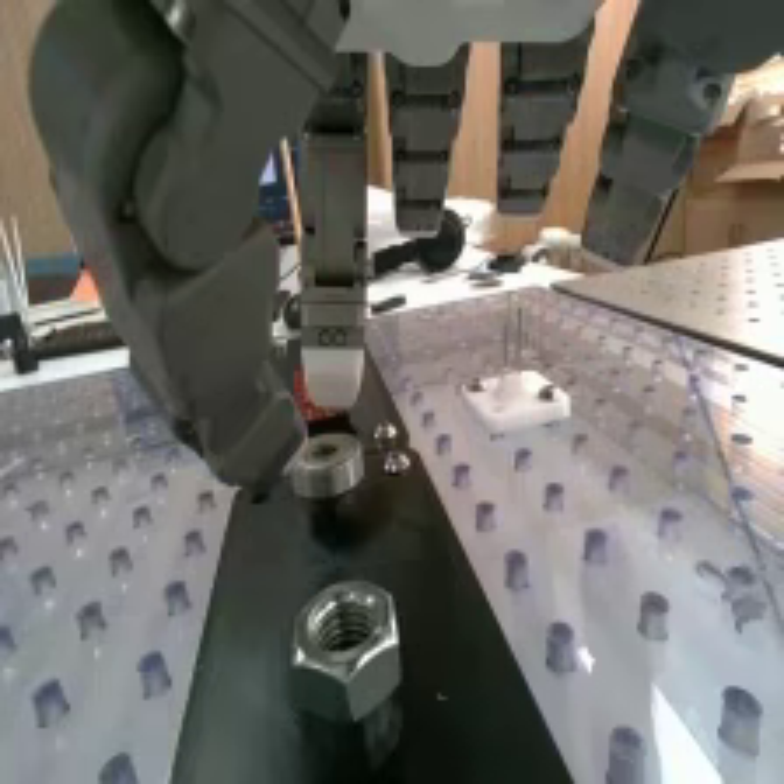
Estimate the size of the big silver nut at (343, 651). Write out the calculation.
True size ≈ 1.8 cm
Opposite edges: (292, 651), (397, 651)
Apparent size = 397 - 292 = 105 px
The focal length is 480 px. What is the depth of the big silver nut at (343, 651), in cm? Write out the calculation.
Depth = focal length · true size / apparent size = 480 · 1.8 / 105 = 8.2 cm
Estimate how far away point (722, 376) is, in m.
0.22
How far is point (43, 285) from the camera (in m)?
2.13
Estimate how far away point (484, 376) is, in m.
0.26
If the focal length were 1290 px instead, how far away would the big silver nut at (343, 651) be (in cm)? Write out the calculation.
Depth = focal length · true size / apparent size = 1290 · 1.8 / 105 = 22.1 cm
